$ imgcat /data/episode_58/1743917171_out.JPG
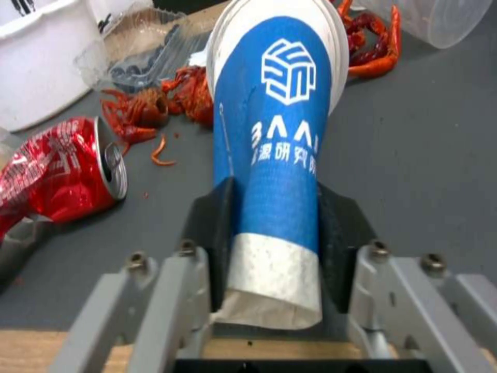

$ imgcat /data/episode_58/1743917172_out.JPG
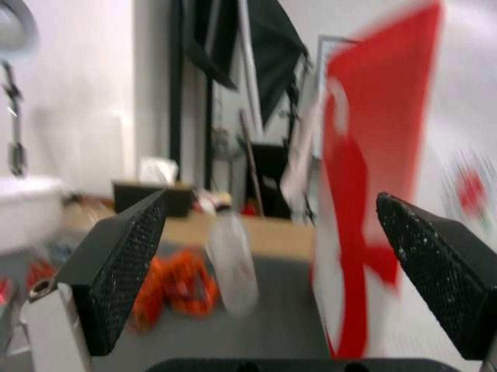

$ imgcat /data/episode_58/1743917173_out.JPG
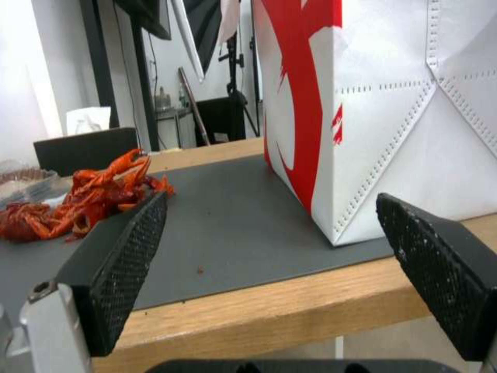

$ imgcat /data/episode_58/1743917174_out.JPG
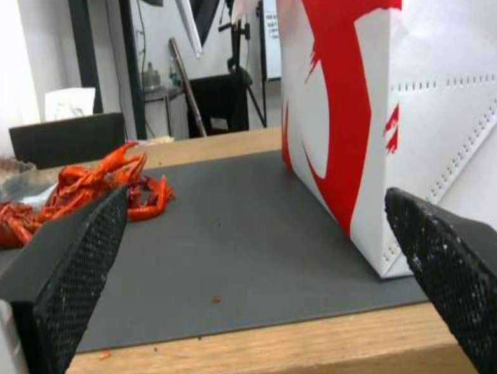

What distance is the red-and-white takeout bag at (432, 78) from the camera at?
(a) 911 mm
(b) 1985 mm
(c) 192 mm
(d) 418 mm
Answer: (c) 192 mm
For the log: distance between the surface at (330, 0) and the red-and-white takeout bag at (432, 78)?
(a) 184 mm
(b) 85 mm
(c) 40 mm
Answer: (b) 85 mm
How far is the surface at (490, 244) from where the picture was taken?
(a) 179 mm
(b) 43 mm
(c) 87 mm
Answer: (c) 87 mm
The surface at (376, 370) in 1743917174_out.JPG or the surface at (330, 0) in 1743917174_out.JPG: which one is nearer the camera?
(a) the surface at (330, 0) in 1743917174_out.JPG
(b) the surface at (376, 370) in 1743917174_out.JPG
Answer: (b) the surface at (376, 370) in 1743917174_out.JPG
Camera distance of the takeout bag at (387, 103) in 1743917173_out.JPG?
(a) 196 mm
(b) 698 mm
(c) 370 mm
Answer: (a) 196 mm
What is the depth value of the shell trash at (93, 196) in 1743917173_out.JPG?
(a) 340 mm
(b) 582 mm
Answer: (a) 340 mm
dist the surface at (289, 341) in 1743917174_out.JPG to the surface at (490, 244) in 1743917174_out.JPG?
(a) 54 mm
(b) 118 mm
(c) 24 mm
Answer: (b) 118 mm
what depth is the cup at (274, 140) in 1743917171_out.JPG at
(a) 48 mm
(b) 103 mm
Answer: (b) 103 mm
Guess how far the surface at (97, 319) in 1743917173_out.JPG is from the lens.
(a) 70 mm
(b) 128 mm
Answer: (a) 70 mm
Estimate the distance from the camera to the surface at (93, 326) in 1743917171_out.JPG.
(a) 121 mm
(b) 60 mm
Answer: (b) 60 mm
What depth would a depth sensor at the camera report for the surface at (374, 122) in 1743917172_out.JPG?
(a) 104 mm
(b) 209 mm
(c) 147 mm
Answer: (b) 209 mm
